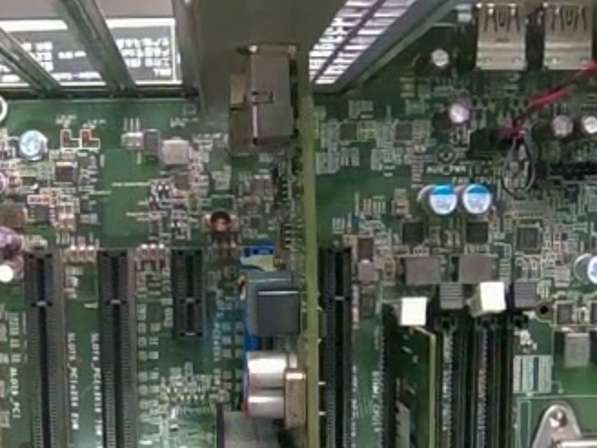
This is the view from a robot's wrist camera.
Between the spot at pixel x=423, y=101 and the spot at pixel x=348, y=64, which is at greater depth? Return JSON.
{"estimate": "spot at pixel x=423, y=101"}
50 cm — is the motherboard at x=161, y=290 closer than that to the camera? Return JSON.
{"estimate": true}
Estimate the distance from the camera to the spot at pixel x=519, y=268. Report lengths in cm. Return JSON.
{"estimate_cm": 21.6}
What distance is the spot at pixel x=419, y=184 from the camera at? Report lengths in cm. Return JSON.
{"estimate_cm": 21.2}
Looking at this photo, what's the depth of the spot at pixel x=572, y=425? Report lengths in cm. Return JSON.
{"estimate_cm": 21.7}
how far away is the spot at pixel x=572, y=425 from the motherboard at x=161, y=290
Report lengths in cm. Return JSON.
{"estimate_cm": 12.7}
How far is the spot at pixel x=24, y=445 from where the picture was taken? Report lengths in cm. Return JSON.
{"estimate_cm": 19.6}
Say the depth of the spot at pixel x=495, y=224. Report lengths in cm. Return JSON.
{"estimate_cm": 21.5}
